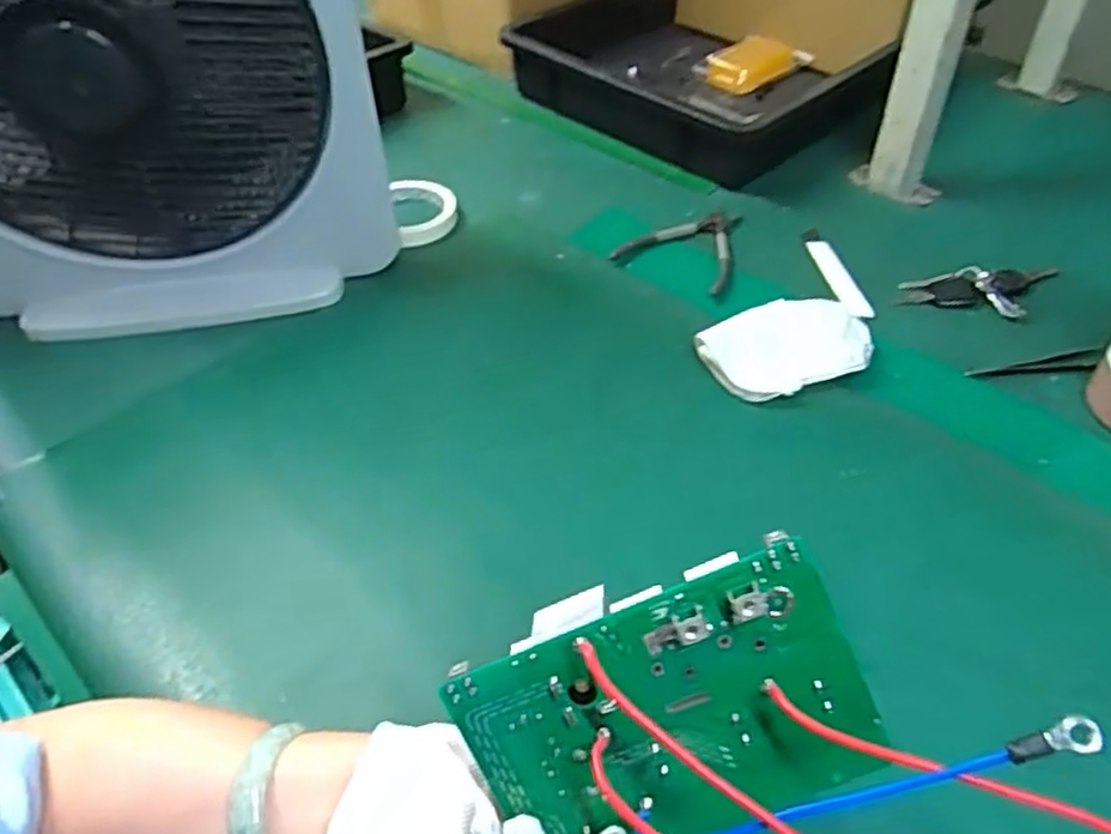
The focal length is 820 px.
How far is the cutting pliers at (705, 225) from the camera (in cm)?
76.6
